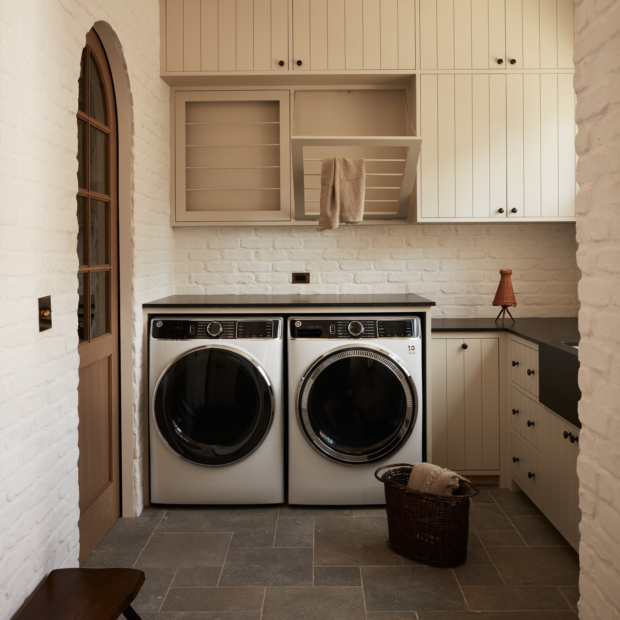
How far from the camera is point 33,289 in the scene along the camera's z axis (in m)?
1.55

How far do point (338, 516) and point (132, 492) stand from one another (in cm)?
95

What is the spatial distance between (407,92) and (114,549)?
270 cm

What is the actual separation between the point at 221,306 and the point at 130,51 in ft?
3.92

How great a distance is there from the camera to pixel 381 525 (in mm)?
2426

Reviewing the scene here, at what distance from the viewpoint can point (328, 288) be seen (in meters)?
3.26

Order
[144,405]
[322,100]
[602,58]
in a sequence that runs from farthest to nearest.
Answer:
1. [322,100]
2. [144,405]
3. [602,58]

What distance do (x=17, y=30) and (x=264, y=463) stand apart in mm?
1934

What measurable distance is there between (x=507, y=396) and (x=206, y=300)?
1581mm

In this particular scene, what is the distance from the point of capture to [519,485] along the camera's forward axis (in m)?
2.68

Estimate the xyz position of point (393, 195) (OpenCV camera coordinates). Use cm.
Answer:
(48, -66, 319)

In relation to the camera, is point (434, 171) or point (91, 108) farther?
point (434, 171)

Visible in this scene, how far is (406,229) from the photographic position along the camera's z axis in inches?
128

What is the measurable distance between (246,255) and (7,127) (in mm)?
1890

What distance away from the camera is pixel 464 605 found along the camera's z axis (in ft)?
6.01

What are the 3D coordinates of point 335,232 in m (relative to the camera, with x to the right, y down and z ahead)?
(0.15, -0.46, 3.25)

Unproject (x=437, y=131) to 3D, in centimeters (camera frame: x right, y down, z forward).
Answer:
(67, -94, 291)

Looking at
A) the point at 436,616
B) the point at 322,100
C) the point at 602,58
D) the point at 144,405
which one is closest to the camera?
the point at 602,58

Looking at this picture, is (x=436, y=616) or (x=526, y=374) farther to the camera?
(x=526, y=374)

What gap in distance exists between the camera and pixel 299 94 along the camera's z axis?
312cm

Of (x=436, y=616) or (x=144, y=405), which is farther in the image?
(x=144, y=405)

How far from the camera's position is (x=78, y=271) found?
2.02 m

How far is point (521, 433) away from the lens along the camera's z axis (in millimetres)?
2605
